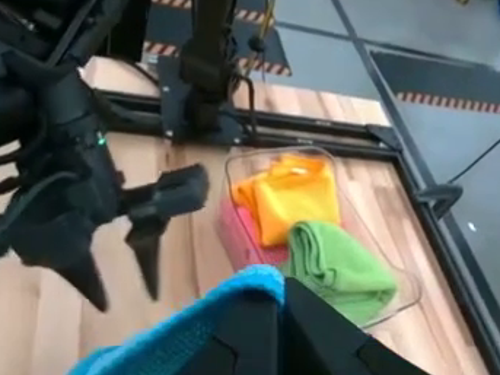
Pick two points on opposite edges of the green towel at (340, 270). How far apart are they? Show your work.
Real size ≈ 13.3 cm
Endpoints: (289, 234), (386, 303)
Size in the image = √((386 - 289)² + (303 - 234)²) = 119 px
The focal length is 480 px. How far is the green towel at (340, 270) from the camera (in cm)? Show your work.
Distance from the camera = focal length × real size / size in the image = 480 × 13.3 / 119 = 53.6 cm
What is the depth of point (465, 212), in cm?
224.3
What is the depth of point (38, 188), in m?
0.303
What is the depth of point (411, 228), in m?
0.759
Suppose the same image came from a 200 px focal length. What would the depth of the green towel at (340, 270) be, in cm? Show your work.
Distance from the camera = focal length × real size / size in the image = 200 × 13.3 / 119 = 22.4 cm
